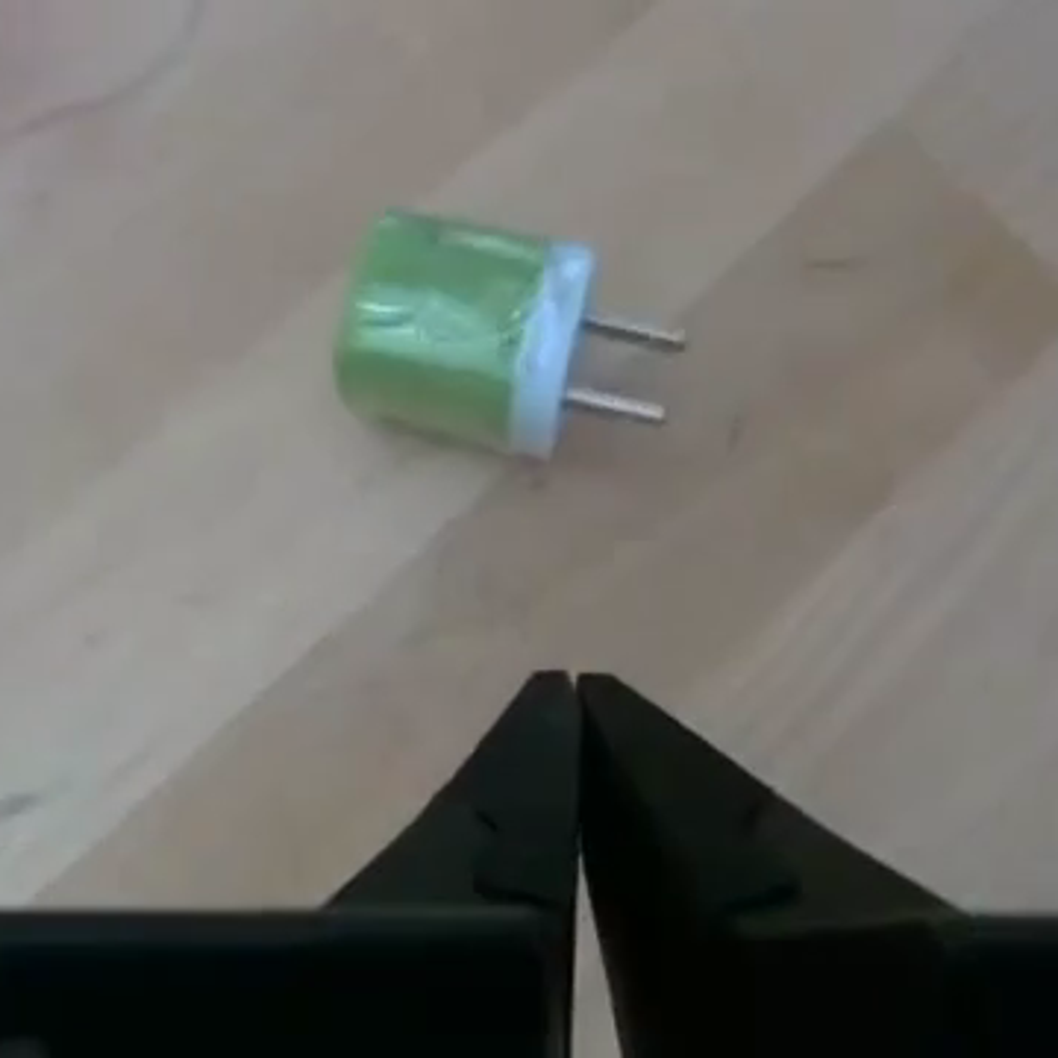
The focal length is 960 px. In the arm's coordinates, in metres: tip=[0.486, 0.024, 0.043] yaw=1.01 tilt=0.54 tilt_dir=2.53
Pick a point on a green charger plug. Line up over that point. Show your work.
Green charger plug: at (456, 330)
Going straight down, the gripper lands at: (539, 710)
Error right in the image ~ -0.012 m
Error up in the image ~ 0.054 m
Image right, in the arm's axes = (cos(yaw), sin(yaw)) = (cos(1.01), sin(1.01)) = (0.532, 0.847)
Image up, in the arm's axes = (-sin(yaw), cos(yaw)) = (-0.847, 0.532)
Move = error right * image right + error up * image up = -0.012 * (0.532, 0.847) + 0.054 * (-0.847, 0.532) = (-0.052, 0.019) m
Target = tip + move = (0.486, 0.024) + (-0.052, 0.019) = (0.434, 0.043) m
Distance to move = sqrt((-0.052)**2 + 0.019**2) = 0.055 m
Lined up before moving (within 0.02 m)? 0.055 >= 0.02, so no
